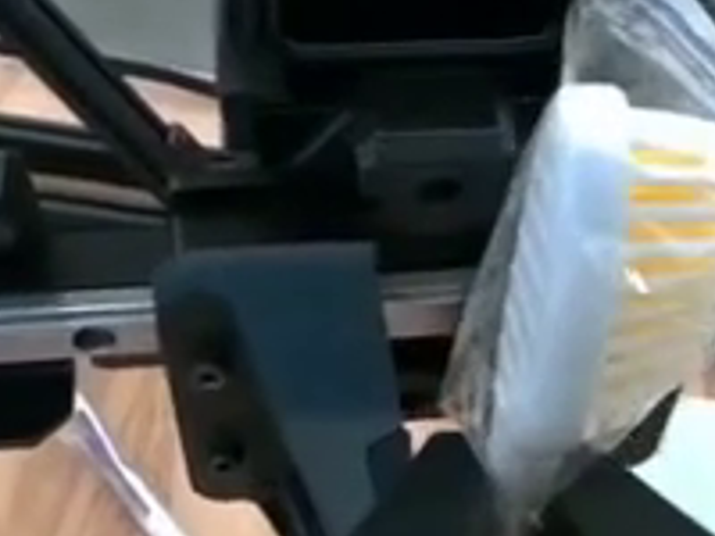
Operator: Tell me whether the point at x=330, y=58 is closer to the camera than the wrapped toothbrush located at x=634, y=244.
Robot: nope
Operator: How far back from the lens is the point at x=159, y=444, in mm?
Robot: Looking through the camera, the point at x=159, y=444 is about 459mm away.
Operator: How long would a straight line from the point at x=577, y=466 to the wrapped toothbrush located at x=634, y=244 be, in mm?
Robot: The real-world distance between the point at x=577, y=466 and the wrapped toothbrush located at x=634, y=244 is approximately 20mm.
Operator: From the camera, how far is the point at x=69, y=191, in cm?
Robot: The point at x=69, y=191 appears at a camera distance of 56.5cm.
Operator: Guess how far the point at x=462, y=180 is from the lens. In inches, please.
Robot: Along the camera's viewing axis, the point at x=462, y=180 is 6.5in out.
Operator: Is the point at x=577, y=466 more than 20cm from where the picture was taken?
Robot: nope
